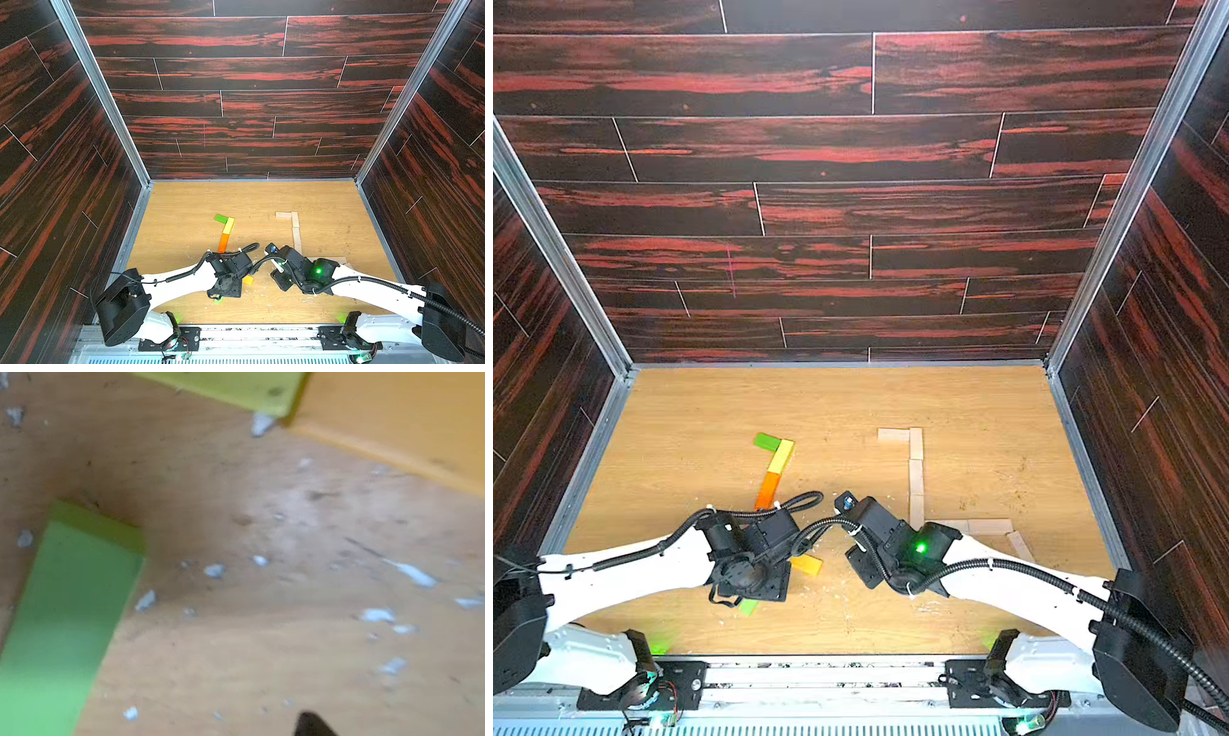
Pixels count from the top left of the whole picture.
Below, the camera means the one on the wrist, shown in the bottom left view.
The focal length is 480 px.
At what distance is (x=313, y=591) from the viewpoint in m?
0.137

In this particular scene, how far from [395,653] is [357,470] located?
0.174ft

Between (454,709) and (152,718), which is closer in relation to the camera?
(152,718)

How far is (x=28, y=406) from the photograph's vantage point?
9.6cm

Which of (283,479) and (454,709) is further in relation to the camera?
(454,709)

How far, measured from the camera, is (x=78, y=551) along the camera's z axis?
0.102m

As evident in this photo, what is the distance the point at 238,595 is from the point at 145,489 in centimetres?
3.8

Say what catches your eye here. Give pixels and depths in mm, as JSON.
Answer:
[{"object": "amber plank", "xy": [456, 396], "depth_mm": 107}]

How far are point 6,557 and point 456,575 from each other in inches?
4.53

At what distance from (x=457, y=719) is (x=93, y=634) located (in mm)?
111

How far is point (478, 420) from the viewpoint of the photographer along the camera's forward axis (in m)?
0.110

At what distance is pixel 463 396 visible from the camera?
10.7cm

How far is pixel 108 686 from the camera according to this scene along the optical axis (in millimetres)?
138

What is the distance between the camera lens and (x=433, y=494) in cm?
13.2

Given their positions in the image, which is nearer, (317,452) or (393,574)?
(317,452)

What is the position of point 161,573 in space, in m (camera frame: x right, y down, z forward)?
(-0.021, 0.005, 0.124)

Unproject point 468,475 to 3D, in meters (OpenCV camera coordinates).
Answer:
(0.044, -0.016, 0.114)

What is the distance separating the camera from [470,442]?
0.112 metres
